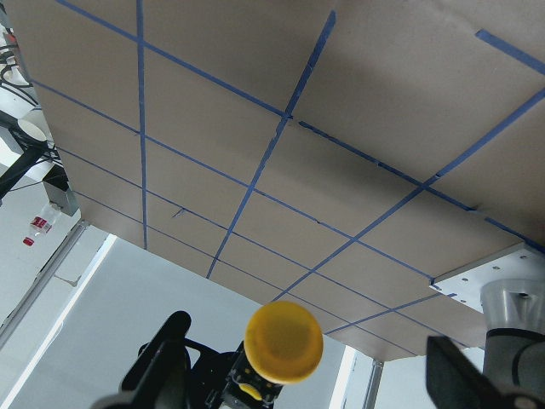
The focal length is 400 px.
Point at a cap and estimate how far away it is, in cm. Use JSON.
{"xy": [283, 338], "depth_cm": 20.1}
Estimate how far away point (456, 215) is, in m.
0.642
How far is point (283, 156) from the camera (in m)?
0.678
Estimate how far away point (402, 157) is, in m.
0.579
